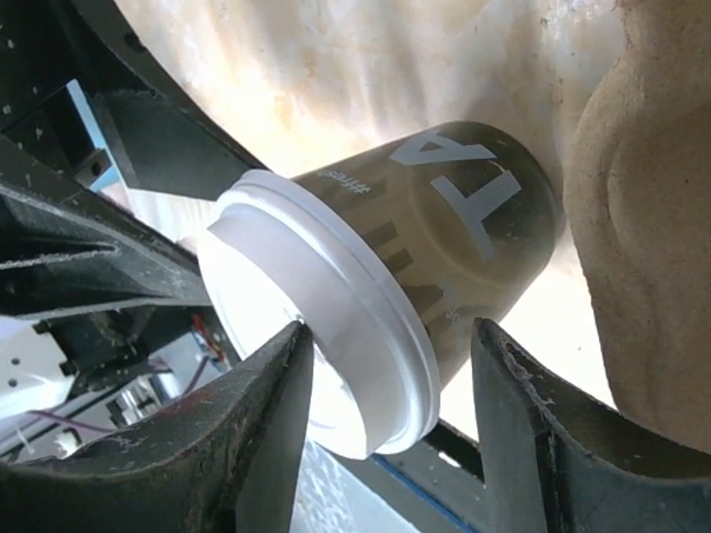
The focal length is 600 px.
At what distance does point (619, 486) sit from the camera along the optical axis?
1.97 inches

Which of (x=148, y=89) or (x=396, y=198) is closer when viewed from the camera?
(x=396, y=198)

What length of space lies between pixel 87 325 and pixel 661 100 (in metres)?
0.584

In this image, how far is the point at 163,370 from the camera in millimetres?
965

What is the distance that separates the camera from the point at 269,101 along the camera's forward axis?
0.327 meters

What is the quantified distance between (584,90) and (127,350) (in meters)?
0.530

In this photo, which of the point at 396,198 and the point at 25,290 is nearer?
the point at 396,198

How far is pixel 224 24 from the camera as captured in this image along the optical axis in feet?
1.064

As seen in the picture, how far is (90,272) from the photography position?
209 mm

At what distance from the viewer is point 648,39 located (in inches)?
3.04

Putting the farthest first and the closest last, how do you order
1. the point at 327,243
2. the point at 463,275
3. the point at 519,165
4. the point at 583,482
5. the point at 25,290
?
the point at 25,290 → the point at 519,165 → the point at 463,275 → the point at 327,243 → the point at 583,482

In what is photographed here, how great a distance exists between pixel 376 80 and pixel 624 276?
0.567ft

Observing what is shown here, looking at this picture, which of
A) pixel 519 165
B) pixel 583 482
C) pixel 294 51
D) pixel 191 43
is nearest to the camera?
pixel 583 482

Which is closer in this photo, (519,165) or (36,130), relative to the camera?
(519,165)

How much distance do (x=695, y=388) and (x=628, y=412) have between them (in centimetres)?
1.3

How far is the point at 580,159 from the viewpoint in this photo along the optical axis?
0.093 metres

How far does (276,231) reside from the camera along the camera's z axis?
144mm

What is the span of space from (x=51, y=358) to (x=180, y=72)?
297mm

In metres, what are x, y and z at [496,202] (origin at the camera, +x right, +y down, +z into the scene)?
(0.042, -0.019, 0.175)

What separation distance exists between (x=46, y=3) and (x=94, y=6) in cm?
1.6

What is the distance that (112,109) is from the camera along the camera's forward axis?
23.6 centimetres

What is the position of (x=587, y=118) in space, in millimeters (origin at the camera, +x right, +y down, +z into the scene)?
(36, -23, 88)

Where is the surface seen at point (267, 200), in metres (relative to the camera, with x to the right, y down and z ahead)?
(-0.021, -0.016, 0.147)
